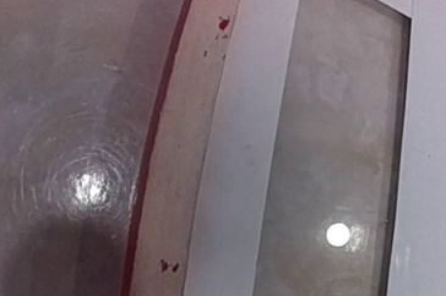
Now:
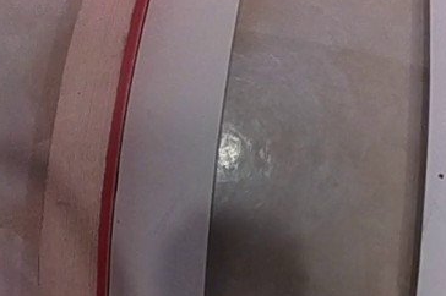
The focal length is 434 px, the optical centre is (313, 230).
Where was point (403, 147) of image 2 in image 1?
out of view
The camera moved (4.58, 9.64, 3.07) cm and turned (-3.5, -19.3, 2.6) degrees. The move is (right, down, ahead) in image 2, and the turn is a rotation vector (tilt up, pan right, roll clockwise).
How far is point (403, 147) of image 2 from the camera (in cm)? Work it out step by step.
Match in image 1: out of view, so can't triangulate
Depth by eye ≈ 12.4 cm
